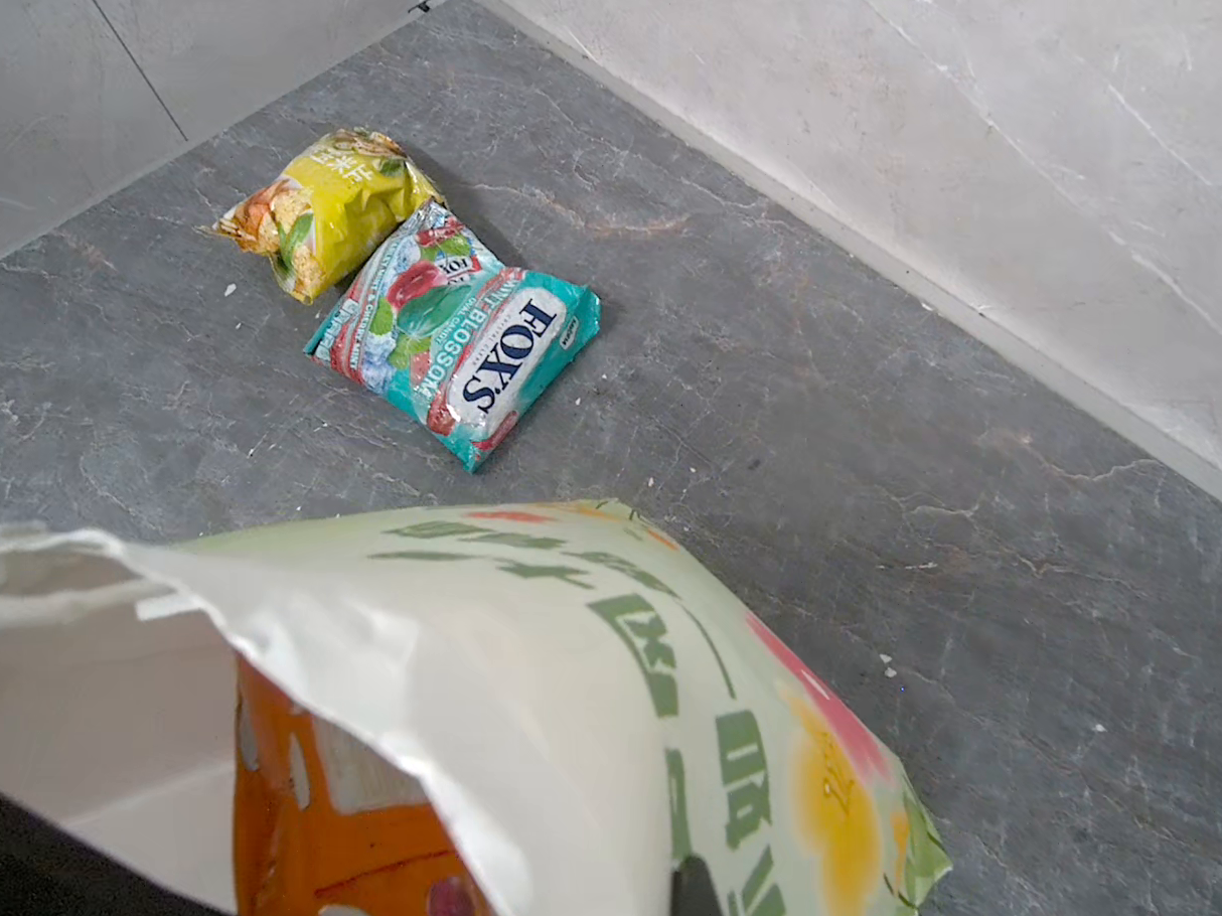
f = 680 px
how long is the thing, the yellow packet at (346, 189)
Give it in inches.
4.2 inches
Ignore everything else; how wide is the yellow packet at (346, 189) (inches)?
3.0 inches
Where along the depth axis is the yellow packet at (346, 189), counting from the camera (inches)?
17.1 inches
Is the teal packet at (454, 332) small enough across to fit a 10 inches opening? Reply YES or NO.
YES
